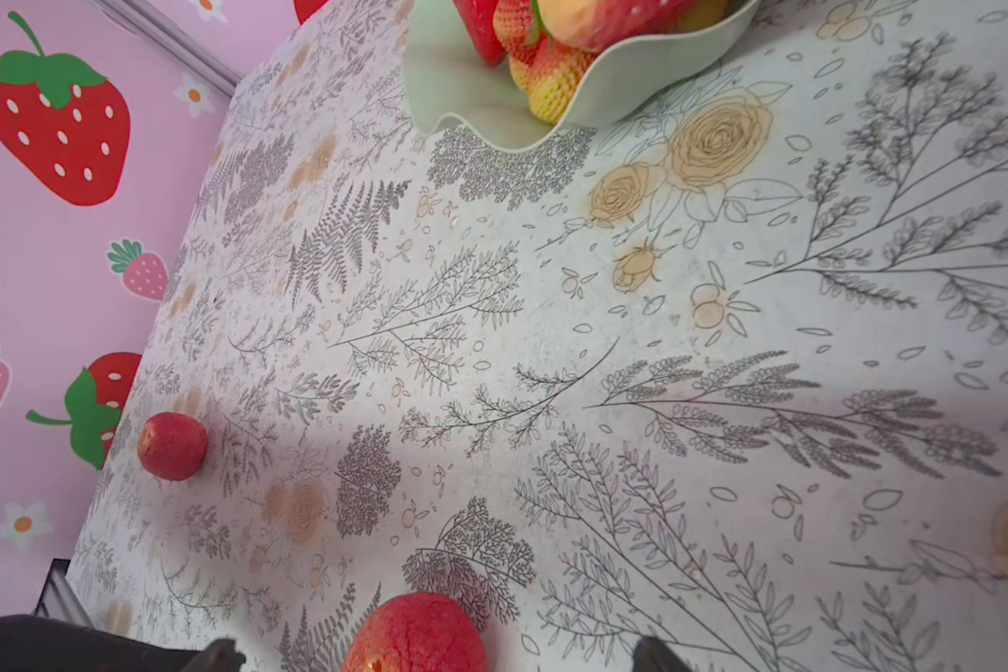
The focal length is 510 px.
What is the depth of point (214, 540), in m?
0.404
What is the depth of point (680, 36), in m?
0.163
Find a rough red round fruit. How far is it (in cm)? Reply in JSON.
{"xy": [415, 670], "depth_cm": 17.7}
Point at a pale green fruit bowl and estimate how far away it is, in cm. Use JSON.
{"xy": [455, 92], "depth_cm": 25.9}
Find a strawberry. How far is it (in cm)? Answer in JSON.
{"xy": [53, 111], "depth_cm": 68.6}
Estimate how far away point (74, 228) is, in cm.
70.6
